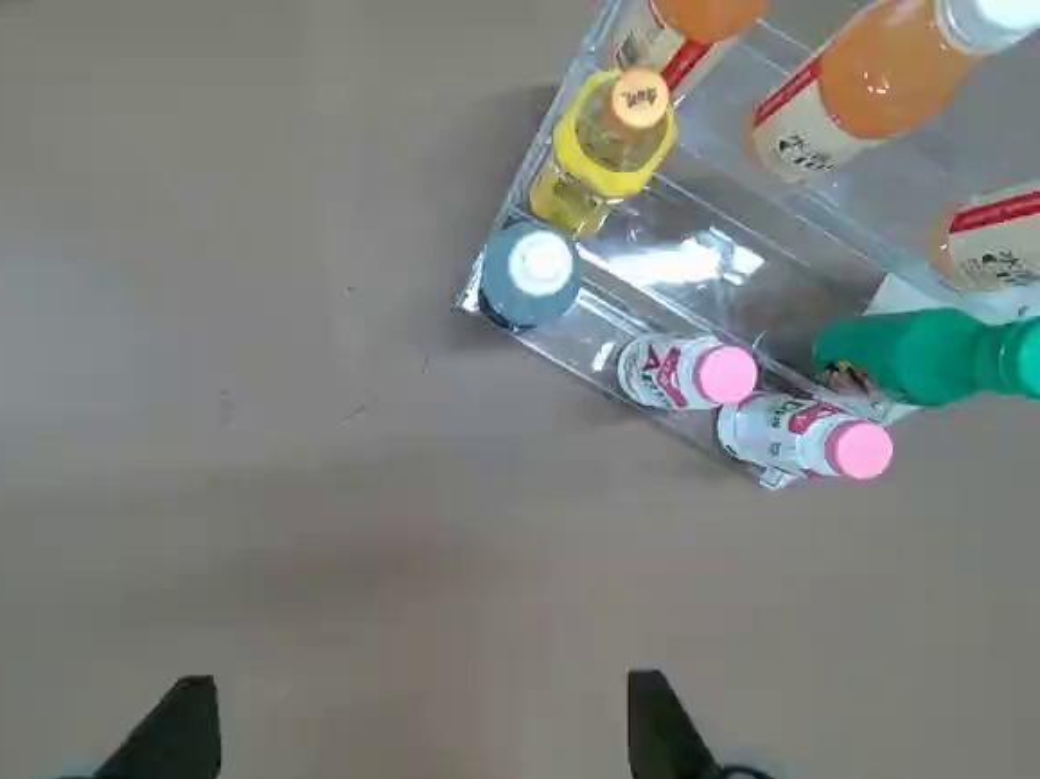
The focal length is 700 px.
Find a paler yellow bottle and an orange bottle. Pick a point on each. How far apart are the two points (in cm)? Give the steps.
Paler yellow bottle: at (615, 133), depth ≈ 35.0 cm
Orange bottle: at (890, 72), depth ≈ 31.2 cm
Difference in the image plane ≈ 11.7 cm
Depth difference = 35.0 − 31.2 = 3.8 cm
Distance = √(difference in the image plane² + depth difference²) = √(11.7² + 3.8²) = 12.3 cm
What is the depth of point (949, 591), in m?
0.684
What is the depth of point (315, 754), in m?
0.696
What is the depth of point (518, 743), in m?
0.697
